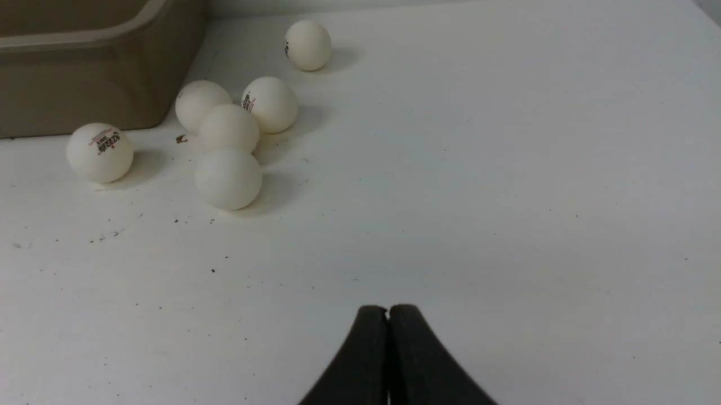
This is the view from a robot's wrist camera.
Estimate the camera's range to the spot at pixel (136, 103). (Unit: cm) 38 centimetres
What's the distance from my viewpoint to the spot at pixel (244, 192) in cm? 32 centimetres
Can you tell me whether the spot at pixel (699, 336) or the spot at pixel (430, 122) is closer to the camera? the spot at pixel (699, 336)
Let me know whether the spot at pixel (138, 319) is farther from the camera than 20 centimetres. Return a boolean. true
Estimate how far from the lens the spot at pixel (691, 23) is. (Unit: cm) 45 centimetres
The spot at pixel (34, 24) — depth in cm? 51 centimetres
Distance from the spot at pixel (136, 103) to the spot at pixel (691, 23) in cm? 47 centimetres
